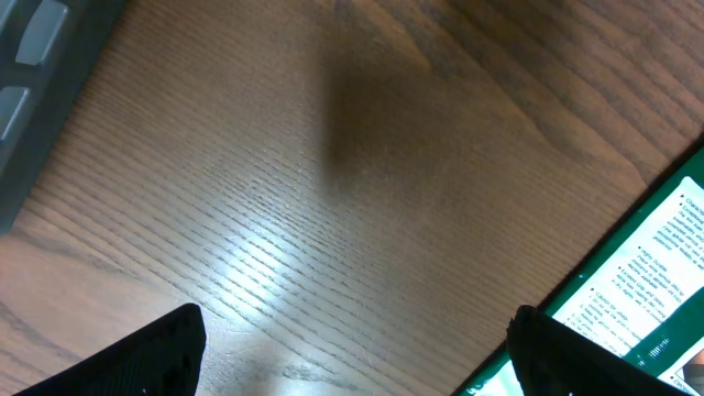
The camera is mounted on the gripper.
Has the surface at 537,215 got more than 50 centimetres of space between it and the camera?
no
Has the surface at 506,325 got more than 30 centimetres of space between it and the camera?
no
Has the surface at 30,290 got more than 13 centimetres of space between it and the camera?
yes
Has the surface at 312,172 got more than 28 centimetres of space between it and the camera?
no
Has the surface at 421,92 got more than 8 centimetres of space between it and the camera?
yes
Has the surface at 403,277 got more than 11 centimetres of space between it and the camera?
yes
